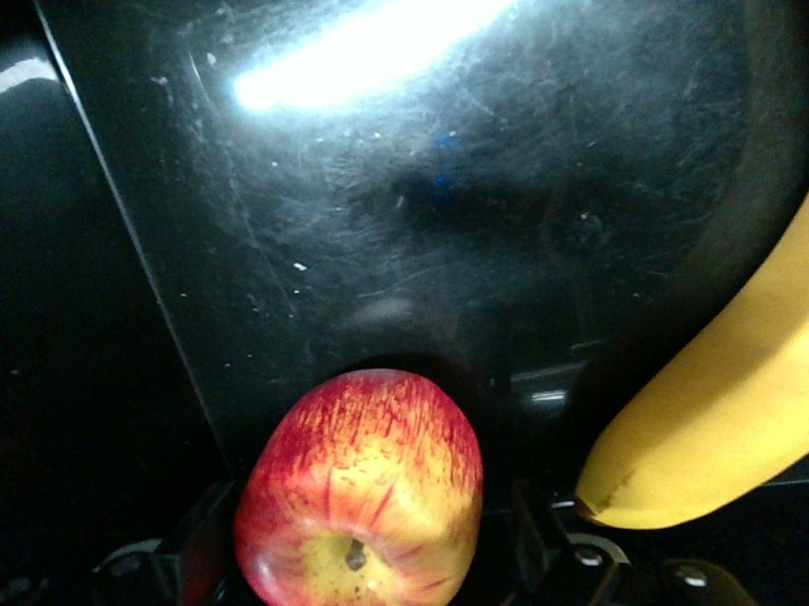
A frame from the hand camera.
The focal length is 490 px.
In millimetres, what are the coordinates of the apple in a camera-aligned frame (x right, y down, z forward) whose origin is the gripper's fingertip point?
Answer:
[-2, -13, -47]
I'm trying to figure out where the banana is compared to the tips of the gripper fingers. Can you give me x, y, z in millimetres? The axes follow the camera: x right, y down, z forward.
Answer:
[96, -30, -30]
